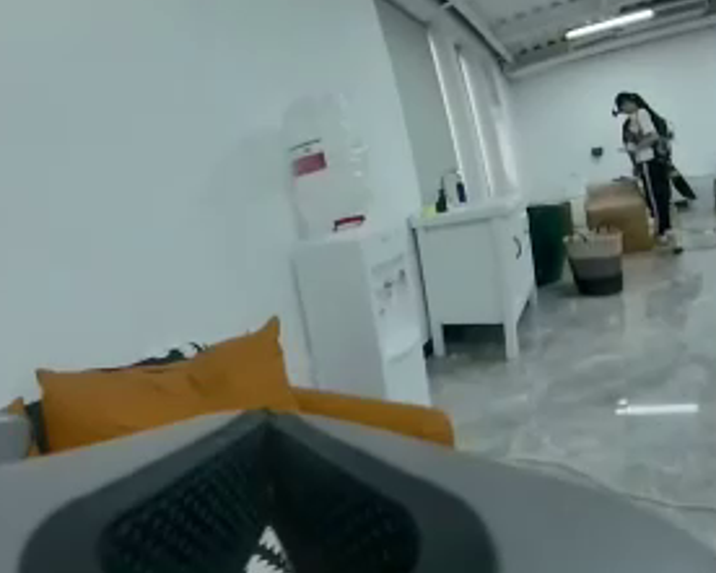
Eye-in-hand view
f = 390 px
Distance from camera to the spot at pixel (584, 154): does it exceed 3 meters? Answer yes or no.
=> yes
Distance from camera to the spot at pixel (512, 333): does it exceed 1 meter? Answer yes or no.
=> yes
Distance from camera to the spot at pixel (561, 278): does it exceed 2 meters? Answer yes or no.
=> yes
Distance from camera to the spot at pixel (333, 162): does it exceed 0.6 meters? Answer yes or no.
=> yes
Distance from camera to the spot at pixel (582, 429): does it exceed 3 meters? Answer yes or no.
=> no
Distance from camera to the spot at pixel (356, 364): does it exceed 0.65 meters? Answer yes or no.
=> yes
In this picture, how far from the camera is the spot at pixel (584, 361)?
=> The spot at pixel (584, 361) is at a depth of 1.84 meters.
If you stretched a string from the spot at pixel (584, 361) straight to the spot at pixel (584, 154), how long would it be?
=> The actual distance between the spot at pixel (584, 361) and the spot at pixel (584, 154) is close to 4.14 meters.
